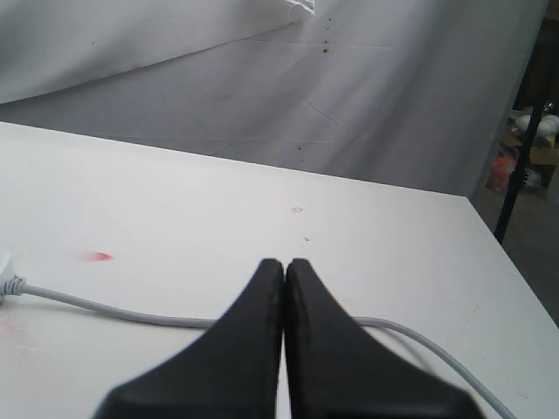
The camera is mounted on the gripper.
Estimate depth: the spot at <288, 407>. I need it in inches. Roughly 12.2 inches
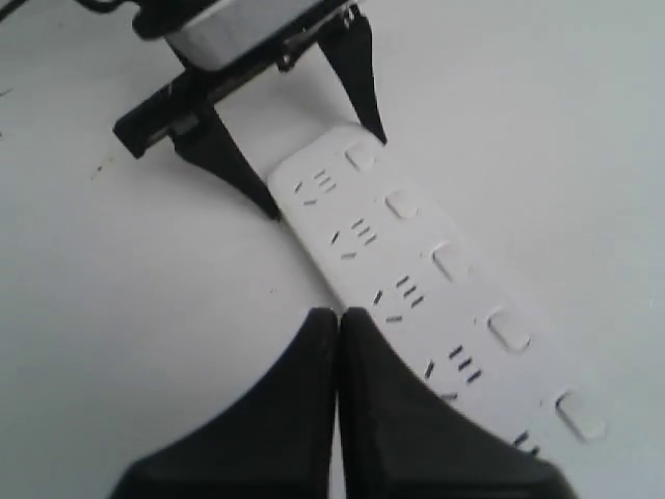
Estimate depth: the switches at <449, 261>. I need it in inches. Roughly 10.1 inches
